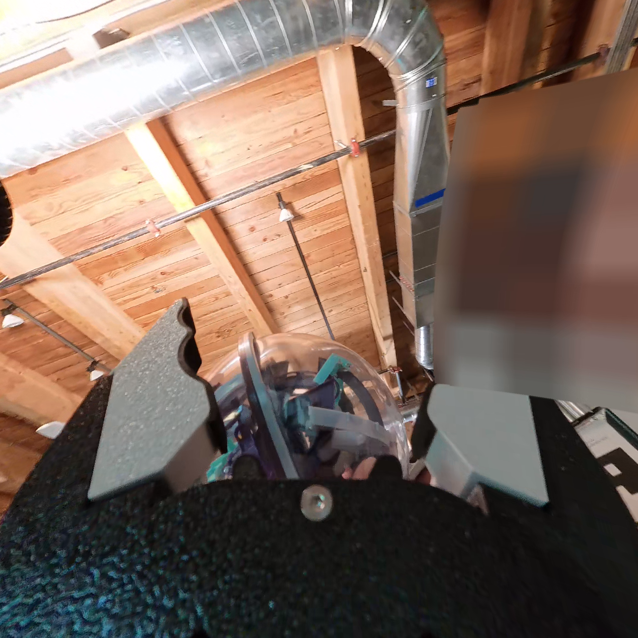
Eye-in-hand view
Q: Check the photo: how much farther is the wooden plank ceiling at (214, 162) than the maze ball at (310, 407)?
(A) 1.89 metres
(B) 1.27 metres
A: (A)
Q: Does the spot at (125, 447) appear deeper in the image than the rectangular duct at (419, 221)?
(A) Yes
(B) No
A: (B)
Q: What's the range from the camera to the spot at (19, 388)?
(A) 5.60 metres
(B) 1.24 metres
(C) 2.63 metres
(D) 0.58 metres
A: (C)
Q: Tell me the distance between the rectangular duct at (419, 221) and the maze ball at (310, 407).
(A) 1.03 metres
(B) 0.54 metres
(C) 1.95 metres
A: (C)
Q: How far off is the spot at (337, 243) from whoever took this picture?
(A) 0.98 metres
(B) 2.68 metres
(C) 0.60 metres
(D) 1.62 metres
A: (B)
